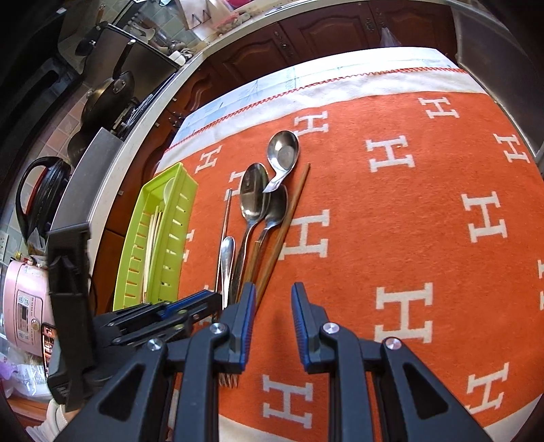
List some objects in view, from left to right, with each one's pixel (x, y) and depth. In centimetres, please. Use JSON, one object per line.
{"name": "green plastic basket", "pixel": [166, 259], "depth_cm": 22.8}
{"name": "metal spoon", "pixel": [227, 247], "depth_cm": 21.5}
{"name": "metal spoon", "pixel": [254, 203], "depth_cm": 20.8}
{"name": "wooden chopstick", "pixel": [261, 285], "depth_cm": 18.1}
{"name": "metal spoon", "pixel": [278, 205], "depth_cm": 19.8}
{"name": "metal spoon", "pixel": [283, 152], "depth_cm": 22.6}

